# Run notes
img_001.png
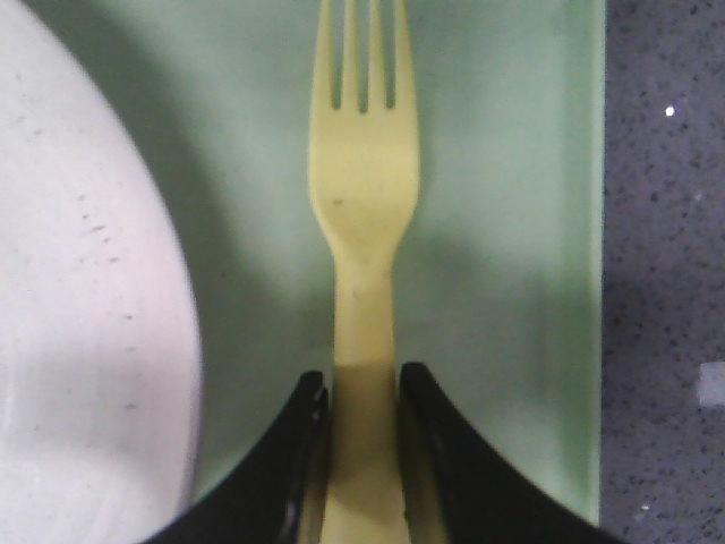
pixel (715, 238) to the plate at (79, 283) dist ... 16.7 cm
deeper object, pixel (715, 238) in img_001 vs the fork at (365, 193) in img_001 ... Pixel (715, 238) in img_001
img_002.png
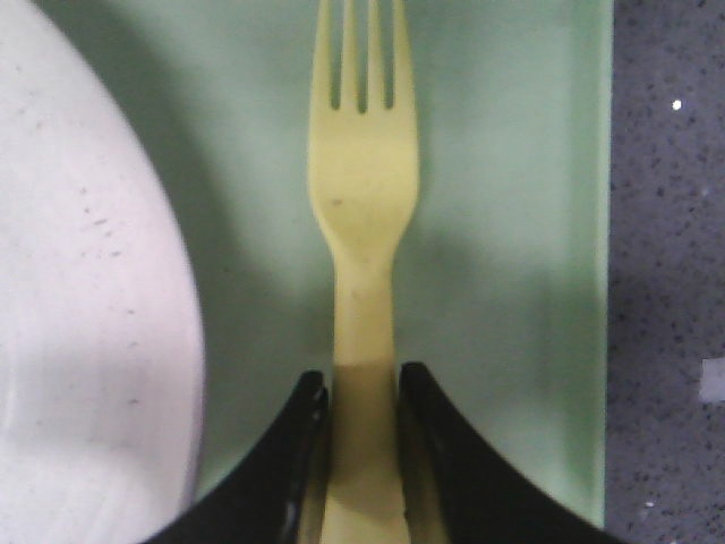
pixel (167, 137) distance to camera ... 13.2 cm
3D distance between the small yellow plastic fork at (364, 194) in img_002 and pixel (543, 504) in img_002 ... 7.2 cm
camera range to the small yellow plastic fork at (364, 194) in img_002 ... 12.1 cm
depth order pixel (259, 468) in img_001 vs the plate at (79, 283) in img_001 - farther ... The plate at (79, 283) in img_001
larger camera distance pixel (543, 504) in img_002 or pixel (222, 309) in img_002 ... Pixel (222, 309) in img_002
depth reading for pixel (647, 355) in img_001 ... 15.6 cm
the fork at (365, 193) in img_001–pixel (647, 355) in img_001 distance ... 9.6 cm
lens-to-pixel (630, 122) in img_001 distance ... 15.3 cm
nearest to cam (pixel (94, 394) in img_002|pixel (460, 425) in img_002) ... Pixel (460, 425) in img_002
